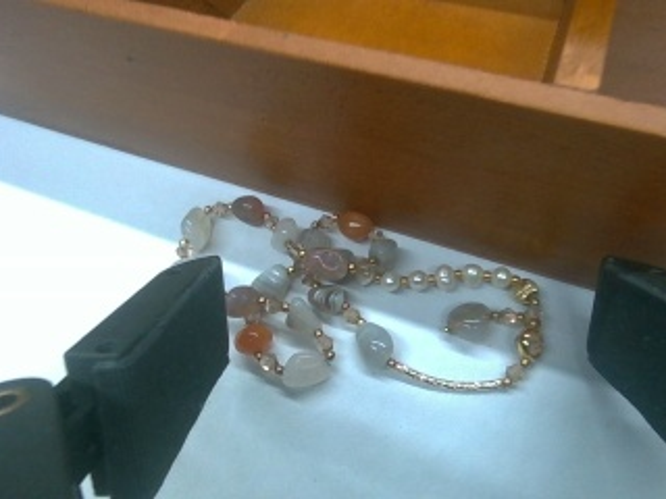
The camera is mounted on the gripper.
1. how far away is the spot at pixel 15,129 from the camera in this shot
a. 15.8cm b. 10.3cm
a
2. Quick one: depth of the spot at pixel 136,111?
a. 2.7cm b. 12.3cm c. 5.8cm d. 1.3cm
b
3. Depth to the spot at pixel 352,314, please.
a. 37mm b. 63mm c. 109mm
c
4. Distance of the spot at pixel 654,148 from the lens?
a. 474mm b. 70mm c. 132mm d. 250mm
b
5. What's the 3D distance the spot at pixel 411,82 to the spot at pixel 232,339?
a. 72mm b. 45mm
a
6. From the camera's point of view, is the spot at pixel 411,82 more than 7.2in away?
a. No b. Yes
a
